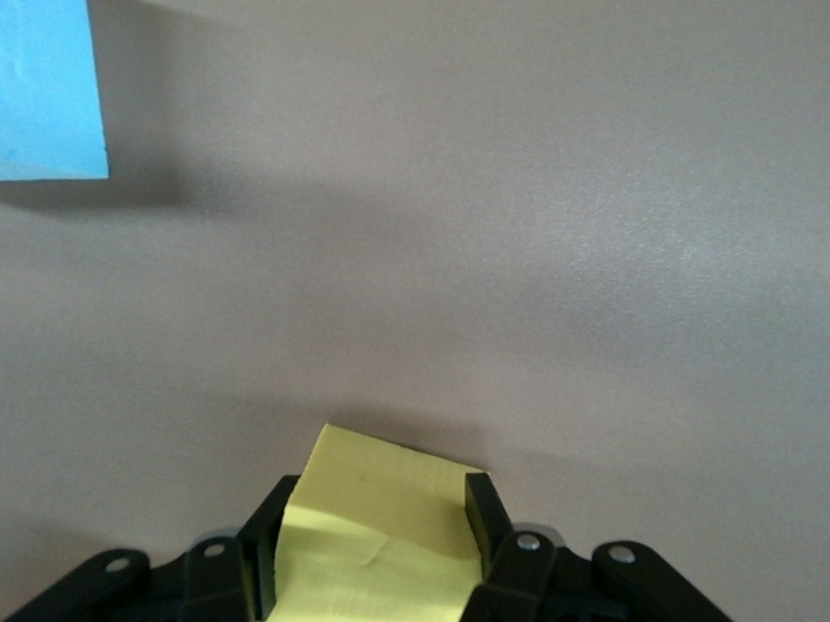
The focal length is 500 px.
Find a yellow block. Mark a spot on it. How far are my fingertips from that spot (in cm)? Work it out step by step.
Where the fingertips would meet: pixel (384, 495), depth ≈ 16.4 cm
Yellow block: pixel (376, 544), depth ≈ 12.2 cm
Ahead = object depth - fingertip depth = 12.2 - 16.4 = -4.2 cm
Right of the fingertips ≈ 0.1 cm
Down from the fingertips ≈ -0.3 cm
Total distance = sqrt(ahead^2 + right^2 + down^2) = sqrt((-4.2)^2 + 0.1^2 + (-0.3)^2) = 4.2 cm
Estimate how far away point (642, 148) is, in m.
0.164
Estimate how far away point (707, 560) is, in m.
0.189
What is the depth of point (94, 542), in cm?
18.8
